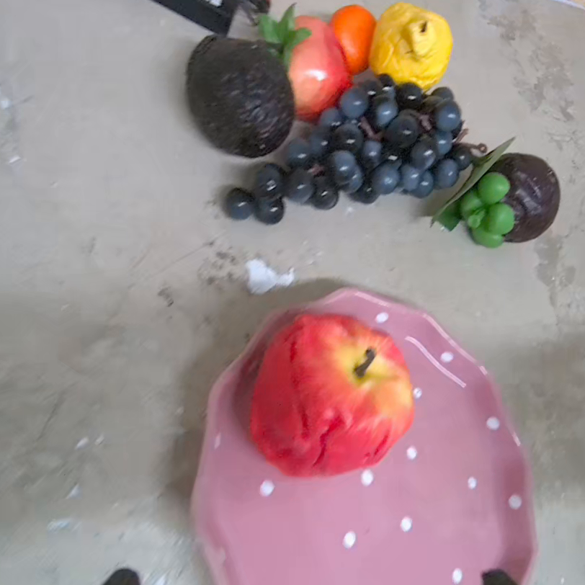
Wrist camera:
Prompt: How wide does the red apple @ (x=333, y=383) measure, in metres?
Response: 0.069 metres

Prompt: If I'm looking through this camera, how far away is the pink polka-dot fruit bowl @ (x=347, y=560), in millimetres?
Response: 242 millimetres

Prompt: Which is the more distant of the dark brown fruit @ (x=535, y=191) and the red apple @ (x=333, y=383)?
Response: the dark brown fruit

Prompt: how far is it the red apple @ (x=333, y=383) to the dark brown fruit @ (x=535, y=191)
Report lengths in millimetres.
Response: 230 millimetres

